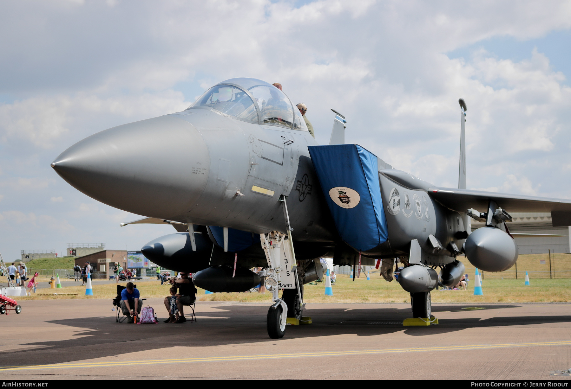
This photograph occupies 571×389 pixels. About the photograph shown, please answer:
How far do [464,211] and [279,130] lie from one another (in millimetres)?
6211

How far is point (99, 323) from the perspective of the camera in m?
11.7

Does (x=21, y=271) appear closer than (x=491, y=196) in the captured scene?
No

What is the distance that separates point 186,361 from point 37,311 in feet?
38.2

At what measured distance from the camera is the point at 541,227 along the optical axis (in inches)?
2048

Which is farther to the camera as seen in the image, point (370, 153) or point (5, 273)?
point (5, 273)

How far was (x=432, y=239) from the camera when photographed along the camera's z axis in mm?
9969

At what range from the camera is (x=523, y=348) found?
647cm

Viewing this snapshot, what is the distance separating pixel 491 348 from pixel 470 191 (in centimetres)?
471

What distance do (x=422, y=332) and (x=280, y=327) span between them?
2.92 m

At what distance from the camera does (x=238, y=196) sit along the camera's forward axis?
20.9 ft

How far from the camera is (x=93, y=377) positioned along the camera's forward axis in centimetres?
451

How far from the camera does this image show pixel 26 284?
34.4 metres

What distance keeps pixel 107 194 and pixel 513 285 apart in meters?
26.4

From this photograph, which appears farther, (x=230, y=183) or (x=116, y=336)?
(x=116, y=336)

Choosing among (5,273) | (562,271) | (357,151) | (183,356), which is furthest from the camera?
(562,271)

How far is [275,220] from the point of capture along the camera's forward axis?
7.45 meters

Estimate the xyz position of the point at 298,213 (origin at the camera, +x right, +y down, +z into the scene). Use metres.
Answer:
(0.20, 0.30, 7.87)

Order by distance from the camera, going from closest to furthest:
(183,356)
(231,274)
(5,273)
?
(183,356)
(231,274)
(5,273)

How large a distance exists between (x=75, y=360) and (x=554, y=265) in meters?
48.3

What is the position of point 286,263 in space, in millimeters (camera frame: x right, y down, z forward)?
(22, 1059, 7652)

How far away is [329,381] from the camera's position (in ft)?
13.8

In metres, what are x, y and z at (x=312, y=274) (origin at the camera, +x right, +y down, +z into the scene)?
(0.61, 1.84, 11.48)
